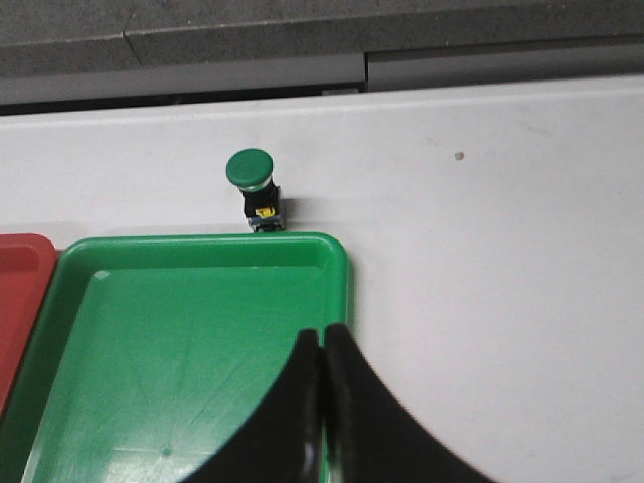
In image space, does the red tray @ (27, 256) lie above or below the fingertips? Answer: above
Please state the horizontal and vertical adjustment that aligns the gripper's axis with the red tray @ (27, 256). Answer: left by 26.2 centimeters, then down by 10.6 centimeters
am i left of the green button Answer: no
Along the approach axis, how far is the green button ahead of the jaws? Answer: 28.4 centimeters
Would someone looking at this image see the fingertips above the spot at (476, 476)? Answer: yes
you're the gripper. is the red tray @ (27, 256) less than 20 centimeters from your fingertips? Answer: no
